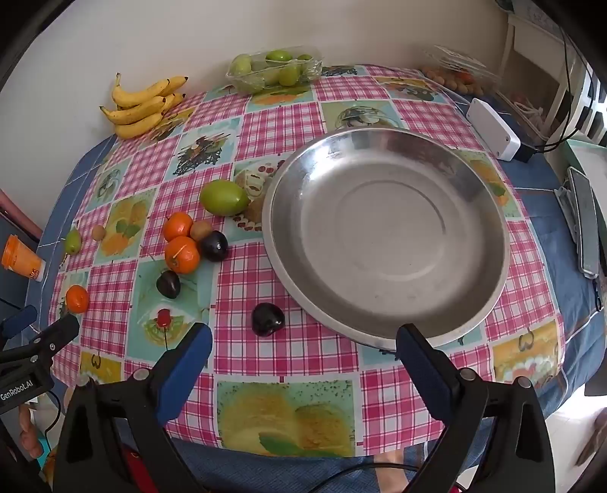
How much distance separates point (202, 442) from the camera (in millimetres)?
152

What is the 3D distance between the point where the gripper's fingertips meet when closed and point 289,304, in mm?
72

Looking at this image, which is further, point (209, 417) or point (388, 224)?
point (388, 224)

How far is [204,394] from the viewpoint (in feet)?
0.564

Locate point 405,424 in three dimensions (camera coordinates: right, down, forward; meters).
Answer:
(0.083, 0.132, 0.140)

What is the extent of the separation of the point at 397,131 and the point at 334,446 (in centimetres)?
32.3

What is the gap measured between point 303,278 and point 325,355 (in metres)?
0.066

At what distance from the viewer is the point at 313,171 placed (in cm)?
24.0

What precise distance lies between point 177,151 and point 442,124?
1.445 ft

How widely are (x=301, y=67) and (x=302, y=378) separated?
0.478m

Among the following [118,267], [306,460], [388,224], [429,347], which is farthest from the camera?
[118,267]

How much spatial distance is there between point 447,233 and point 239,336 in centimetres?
22.5

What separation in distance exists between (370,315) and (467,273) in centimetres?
10.7

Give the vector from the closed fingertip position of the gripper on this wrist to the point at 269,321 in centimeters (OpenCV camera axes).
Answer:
(-2.7, 1.0, 4.7)

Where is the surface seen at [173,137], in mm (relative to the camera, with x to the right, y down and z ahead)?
(-245, -235, 347)

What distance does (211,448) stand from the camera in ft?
0.496

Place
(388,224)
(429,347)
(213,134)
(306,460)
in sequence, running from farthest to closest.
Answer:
(213,134) → (388,224) → (306,460) → (429,347)

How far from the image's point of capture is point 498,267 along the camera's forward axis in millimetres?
153

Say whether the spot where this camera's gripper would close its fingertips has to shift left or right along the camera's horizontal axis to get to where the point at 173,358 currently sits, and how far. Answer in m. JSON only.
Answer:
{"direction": "left", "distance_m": 0.050}

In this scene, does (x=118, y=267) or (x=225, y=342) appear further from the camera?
(x=118, y=267)

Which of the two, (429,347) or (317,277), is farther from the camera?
(317,277)

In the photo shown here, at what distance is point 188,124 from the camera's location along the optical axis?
35.3 centimetres

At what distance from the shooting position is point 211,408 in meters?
0.165

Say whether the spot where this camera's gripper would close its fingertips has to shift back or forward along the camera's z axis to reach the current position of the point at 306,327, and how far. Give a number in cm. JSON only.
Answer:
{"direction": "forward", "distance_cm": 6.0}

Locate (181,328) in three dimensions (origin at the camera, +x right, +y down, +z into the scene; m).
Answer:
(-0.119, 0.067, 0.201)

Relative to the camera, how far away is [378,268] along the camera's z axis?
201mm

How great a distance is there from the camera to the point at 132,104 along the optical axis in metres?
0.341
